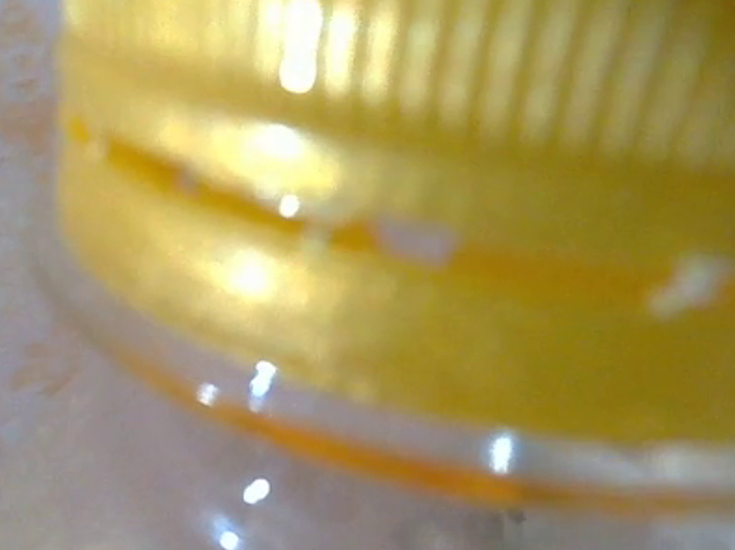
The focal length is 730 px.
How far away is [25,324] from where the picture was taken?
286mm

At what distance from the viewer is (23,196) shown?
0.870ft

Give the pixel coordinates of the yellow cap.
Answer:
(453, 251)

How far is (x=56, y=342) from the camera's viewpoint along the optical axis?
0.301m

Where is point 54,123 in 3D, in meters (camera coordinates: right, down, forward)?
(-0.116, -0.056, 0.265)

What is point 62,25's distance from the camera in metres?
0.254

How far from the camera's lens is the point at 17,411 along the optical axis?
0.983 ft

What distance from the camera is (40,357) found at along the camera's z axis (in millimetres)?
298

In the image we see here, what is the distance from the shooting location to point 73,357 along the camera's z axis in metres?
0.310

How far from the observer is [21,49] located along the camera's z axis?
0.245m
